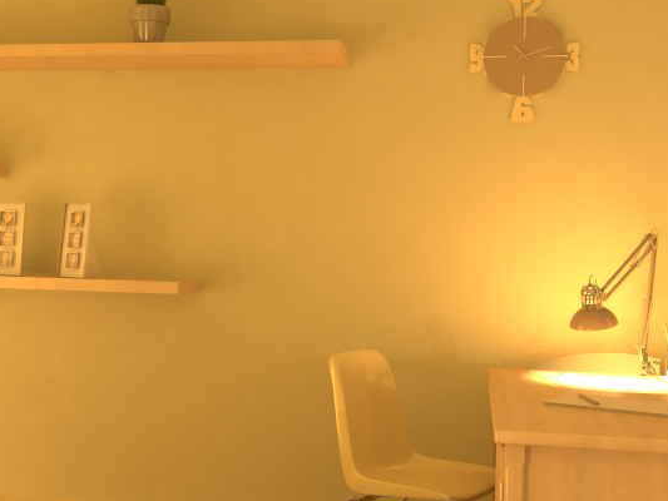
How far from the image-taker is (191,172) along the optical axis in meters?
3.97

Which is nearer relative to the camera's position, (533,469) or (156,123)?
(533,469)

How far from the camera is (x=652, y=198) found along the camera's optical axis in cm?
378

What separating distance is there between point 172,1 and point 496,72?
1.18m

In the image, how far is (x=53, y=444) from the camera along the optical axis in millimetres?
4027

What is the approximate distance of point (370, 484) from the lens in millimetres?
3132

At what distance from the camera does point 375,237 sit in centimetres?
389

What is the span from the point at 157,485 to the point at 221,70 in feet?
4.96

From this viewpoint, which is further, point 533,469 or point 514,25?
point 514,25

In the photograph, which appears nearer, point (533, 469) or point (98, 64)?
point (533, 469)

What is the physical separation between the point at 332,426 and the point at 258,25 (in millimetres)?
1442

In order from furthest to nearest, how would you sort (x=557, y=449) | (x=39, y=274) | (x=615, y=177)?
(x=39, y=274)
(x=615, y=177)
(x=557, y=449)

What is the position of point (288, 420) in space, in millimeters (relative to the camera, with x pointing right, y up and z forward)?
(-160, -599, 3922)

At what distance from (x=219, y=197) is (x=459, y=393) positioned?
1082 millimetres

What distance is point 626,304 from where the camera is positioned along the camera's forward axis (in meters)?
3.79

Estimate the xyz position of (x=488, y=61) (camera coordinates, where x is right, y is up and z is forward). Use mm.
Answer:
(519, 639, 3831)

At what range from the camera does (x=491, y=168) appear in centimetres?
385

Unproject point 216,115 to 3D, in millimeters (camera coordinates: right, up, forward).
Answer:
(-423, 483, 3964)

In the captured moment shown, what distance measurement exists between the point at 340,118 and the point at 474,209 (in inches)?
22.1

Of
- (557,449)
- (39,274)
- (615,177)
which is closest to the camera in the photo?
(557,449)

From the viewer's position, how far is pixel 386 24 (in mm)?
3894

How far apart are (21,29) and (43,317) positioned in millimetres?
1077

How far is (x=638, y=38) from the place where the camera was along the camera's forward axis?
379 cm
